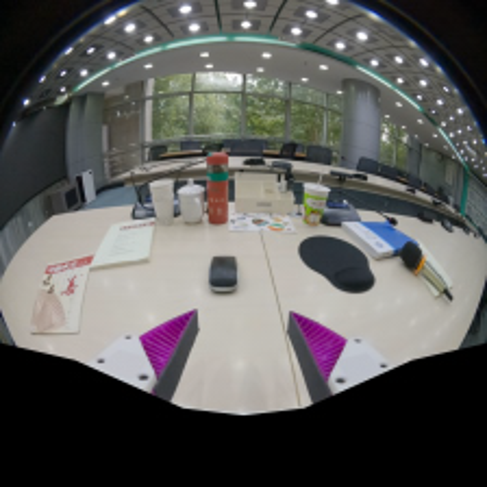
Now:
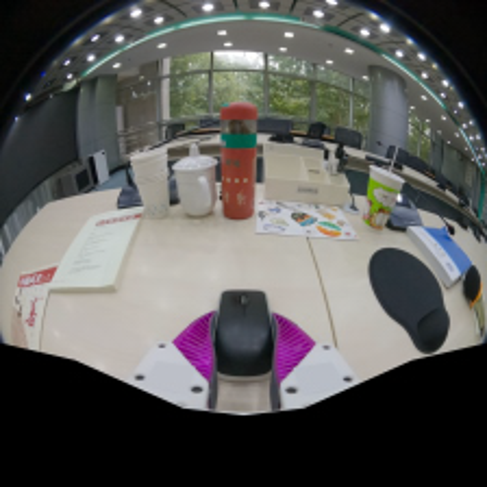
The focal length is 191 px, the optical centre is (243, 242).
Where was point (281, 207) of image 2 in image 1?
[246, 216]
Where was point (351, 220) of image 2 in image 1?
[293, 221]
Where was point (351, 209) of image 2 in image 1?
[296, 215]
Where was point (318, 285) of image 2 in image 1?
[263, 254]
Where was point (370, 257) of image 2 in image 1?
[301, 241]
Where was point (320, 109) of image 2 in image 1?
[296, 126]
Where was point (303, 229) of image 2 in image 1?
[258, 228]
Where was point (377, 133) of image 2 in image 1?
[348, 147]
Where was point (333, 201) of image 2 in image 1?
[283, 210]
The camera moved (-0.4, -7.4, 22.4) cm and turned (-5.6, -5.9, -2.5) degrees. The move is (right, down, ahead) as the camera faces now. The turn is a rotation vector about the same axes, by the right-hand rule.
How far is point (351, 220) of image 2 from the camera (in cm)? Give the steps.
In image 1: (293, 221)
Lens distortion: too large to triangulate
Depth by eye ~ 39.3 cm
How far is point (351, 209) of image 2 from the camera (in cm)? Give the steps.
In image 1: (296, 215)
Lens distortion: too large to triangulate
Depth by eye ~ 43.7 cm
